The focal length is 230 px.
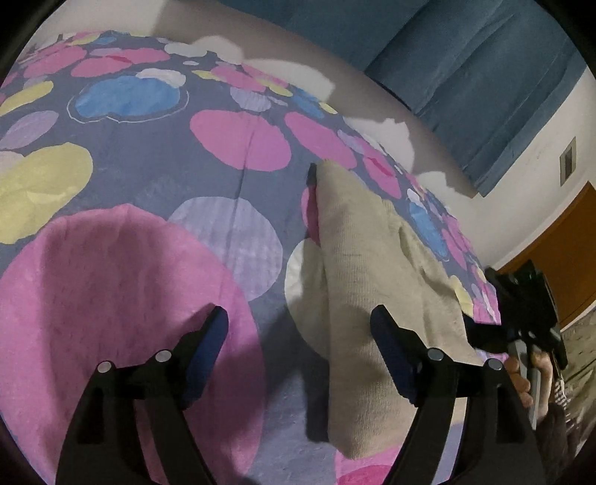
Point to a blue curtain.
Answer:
(466,85)

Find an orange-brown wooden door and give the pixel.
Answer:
[574, 261]

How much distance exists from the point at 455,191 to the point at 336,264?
1068 millimetres

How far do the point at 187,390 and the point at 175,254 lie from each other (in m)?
0.09

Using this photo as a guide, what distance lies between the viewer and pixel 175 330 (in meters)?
0.10

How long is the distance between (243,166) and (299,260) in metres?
0.11

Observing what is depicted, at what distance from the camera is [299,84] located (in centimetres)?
53.6

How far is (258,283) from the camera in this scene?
0.15 metres

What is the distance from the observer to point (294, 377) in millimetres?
122

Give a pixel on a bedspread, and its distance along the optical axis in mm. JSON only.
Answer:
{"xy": [149, 261], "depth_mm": 111}

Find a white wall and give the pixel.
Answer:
(529, 179)

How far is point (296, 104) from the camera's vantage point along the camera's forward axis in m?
0.42

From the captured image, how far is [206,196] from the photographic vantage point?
164mm

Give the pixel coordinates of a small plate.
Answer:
[567,159]

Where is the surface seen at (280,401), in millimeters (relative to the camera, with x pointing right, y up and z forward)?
(-10, -85, 108)

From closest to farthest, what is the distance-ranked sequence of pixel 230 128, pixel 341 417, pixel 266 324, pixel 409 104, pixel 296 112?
pixel 341 417, pixel 266 324, pixel 230 128, pixel 296 112, pixel 409 104

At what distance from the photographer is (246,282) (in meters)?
0.14

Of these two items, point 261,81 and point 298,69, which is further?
point 298,69

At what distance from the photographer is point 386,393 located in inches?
3.97

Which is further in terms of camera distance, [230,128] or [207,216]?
[230,128]

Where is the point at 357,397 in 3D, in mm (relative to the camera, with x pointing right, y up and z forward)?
(32, -82, 105)

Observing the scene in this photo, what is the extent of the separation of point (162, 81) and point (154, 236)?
0.872ft
